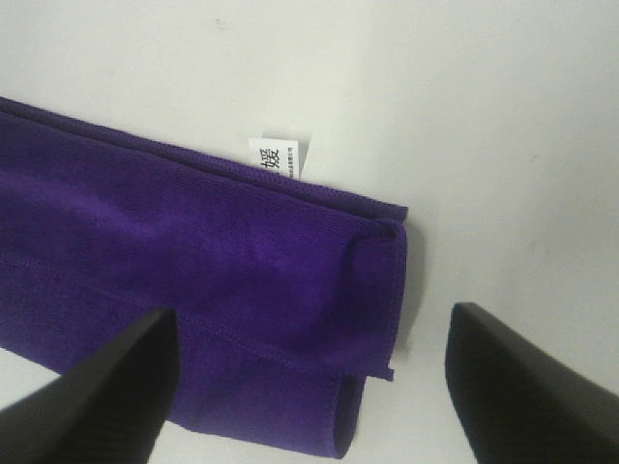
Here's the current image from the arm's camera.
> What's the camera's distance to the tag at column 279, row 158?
0.235 m
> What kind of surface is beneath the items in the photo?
They are on a plain, whitish flat surface.
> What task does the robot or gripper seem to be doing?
It seems to be handling or folding a piece of cloth.
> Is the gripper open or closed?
The gripper is open, with a wide gap between its two dark fingers.
